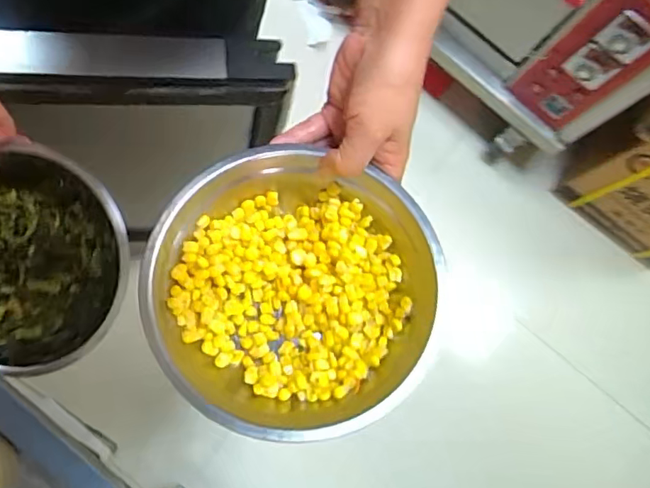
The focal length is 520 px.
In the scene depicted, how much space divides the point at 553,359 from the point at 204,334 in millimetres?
1222

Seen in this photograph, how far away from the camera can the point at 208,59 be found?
49.1cm

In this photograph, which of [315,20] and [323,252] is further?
[315,20]

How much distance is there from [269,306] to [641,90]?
102.8 cm

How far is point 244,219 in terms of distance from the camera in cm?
37.3

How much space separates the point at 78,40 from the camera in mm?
527

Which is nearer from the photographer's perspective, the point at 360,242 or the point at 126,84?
the point at 360,242

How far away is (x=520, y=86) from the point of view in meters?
1.171

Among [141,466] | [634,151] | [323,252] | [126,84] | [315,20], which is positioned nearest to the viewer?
[323,252]

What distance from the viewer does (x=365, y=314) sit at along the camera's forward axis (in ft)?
1.178

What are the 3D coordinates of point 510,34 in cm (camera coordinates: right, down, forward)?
(40.5, -45.8, 116.0)

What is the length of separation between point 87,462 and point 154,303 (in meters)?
0.700

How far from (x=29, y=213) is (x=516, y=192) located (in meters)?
1.284

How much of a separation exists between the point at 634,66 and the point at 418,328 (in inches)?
39.79

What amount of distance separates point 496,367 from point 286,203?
122.1 centimetres

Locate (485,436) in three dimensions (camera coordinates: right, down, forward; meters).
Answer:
(0.417, 0.503, 1.383)

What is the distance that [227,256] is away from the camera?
1.178 ft

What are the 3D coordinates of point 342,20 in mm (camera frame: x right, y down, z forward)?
(43, -574, 1349)

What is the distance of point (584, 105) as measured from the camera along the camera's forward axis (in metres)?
1.165

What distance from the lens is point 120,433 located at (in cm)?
105.7

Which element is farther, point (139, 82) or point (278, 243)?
point (139, 82)

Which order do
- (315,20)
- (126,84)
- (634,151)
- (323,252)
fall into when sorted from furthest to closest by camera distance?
(315,20)
(634,151)
(126,84)
(323,252)

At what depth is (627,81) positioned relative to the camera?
1.090 metres
